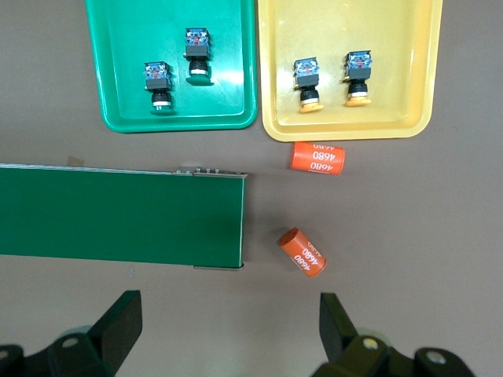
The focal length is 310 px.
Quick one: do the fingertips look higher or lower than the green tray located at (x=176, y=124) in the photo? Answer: lower
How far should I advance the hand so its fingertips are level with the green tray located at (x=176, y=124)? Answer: approximately 348 mm
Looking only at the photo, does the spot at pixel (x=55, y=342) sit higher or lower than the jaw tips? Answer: lower
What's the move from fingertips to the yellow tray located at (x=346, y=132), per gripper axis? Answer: 163 mm to the right; 114 mm up; 339 mm forward
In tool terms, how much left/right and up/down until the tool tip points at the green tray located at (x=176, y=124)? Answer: 111 mm to the left; 127 mm up
